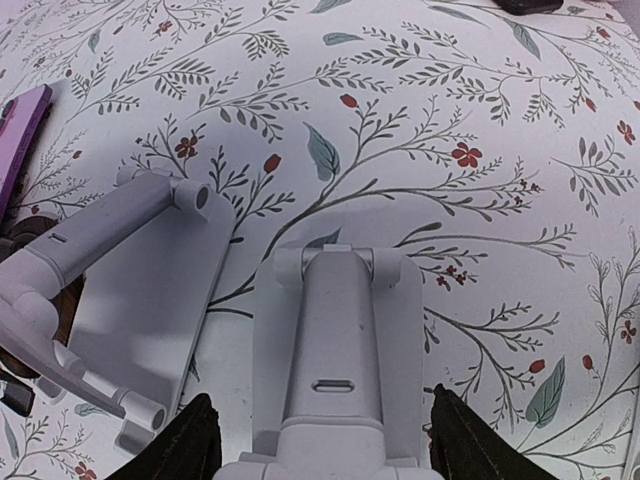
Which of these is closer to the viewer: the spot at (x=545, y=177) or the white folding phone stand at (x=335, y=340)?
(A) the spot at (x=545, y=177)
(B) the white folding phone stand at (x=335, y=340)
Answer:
(B) the white folding phone stand at (x=335, y=340)
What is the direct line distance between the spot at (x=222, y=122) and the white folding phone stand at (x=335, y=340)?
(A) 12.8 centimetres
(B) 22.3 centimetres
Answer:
(A) 12.8 centimetres
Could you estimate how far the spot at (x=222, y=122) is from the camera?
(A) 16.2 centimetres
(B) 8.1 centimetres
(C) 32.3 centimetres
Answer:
(A) 16.2 centimetres
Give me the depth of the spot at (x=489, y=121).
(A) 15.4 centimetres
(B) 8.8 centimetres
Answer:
(A) 15.4 centimetres
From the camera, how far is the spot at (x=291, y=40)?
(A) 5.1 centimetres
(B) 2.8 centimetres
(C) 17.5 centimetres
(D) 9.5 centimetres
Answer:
(C) 17.5 centimetres
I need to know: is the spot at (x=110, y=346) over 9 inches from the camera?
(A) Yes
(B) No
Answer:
(B) No
